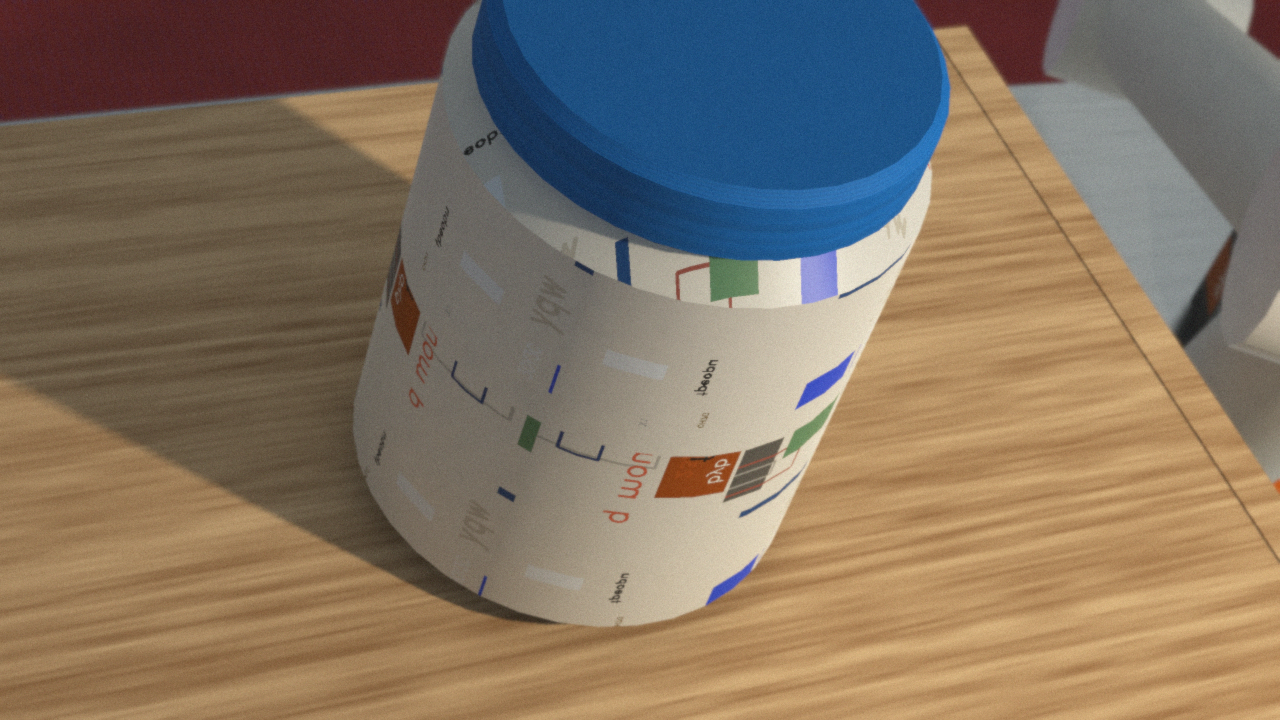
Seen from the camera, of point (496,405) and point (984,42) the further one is point (984,42).
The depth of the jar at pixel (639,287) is 379 millimeters.
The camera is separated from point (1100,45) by 1114 millimeters.
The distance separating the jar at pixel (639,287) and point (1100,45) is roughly 772 millimeters.
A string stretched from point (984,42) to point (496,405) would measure 2042 millimeters.
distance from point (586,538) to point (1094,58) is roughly 750 millimeters
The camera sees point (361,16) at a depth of 2201 millimeters.
